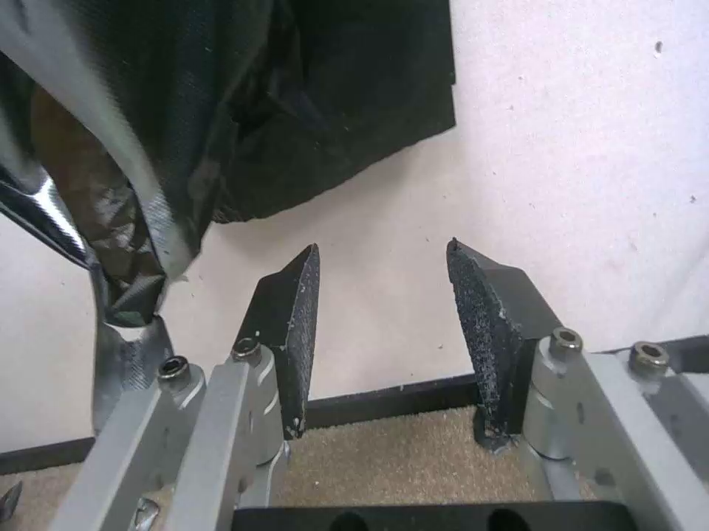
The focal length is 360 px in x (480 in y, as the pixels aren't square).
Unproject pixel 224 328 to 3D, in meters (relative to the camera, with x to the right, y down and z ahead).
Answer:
(-0.183, 0.068, 0.501)

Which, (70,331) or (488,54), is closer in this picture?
(488,54)

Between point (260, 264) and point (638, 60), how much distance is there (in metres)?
0.400

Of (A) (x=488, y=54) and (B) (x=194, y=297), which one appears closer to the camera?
(A) (x=488, y=54)

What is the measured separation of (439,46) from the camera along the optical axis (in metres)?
0.270

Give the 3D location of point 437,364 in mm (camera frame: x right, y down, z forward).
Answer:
(123, 112, 530)

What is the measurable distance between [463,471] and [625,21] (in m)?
0.443

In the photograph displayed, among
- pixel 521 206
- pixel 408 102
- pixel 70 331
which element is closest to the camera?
pixel 408 102

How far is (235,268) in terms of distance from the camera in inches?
17.33

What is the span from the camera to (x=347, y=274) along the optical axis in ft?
1.441

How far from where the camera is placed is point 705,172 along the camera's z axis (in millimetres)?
345

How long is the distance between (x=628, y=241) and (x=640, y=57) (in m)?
0.163

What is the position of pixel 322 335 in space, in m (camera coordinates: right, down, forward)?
(-0.045, 0.074, 0.500)

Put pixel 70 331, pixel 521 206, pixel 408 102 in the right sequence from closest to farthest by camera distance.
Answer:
pixel 408 102 < pixel 521 206 < pixel 70 331

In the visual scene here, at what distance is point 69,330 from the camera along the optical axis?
0.518 m

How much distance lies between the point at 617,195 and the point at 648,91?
0.275 ft

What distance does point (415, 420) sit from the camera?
0.574m

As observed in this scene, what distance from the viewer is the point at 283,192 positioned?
0.274 metres

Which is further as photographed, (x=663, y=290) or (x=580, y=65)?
(x=663, y=290)

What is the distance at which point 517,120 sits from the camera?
0.328 m

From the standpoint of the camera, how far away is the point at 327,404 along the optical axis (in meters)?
0.588

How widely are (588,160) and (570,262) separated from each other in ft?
0.339

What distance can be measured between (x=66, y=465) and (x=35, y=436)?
0.078m
